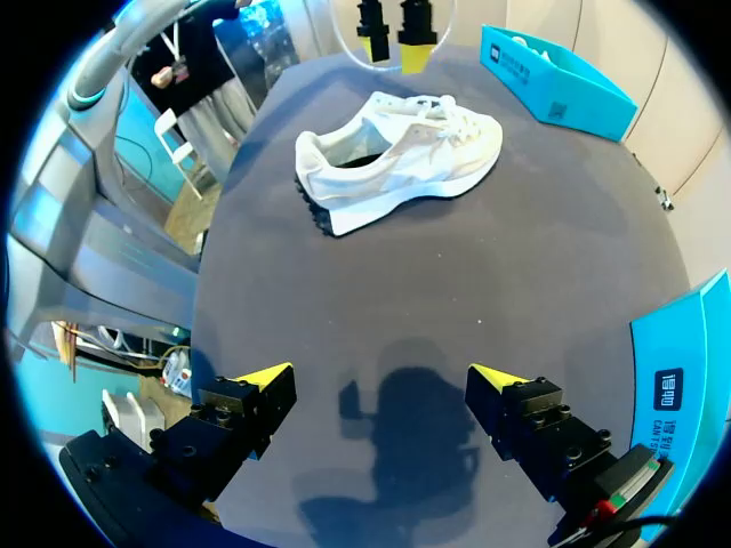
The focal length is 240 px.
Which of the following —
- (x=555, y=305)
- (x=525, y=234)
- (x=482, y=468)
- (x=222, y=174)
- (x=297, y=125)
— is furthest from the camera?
(x=222, y=174)

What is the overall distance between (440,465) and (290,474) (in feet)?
0.572

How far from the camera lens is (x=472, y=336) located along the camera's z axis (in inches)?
9.15

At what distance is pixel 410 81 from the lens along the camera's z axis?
41.3 cm

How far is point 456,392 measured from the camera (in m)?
0.217

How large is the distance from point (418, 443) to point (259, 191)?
0.422m

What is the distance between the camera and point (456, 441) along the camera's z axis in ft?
0.651

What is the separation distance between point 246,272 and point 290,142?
267 mm

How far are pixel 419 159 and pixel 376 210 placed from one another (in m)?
0.079

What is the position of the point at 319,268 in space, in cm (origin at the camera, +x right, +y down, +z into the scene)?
(-7.4, -1.5, 28.1)

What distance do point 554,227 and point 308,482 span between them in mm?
445

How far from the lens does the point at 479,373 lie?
106mm

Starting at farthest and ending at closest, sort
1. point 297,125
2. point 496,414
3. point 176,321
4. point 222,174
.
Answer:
point 222,174, point 176,321, point 297,125, point 496,414

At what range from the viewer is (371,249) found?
28.0 centimetres

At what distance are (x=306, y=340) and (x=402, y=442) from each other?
15.2cm

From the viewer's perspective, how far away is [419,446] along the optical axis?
20.2cm

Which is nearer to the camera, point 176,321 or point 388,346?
point 388,346

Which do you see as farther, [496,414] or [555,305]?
[555,305]

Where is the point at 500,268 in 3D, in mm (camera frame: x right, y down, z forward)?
(136, -14, 251)

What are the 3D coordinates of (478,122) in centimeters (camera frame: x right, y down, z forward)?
(12.4, -20.3, 24.2)

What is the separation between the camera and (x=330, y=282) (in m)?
0.273

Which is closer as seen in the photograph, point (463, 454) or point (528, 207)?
point (463, 454)

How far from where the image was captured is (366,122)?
9.23 inches
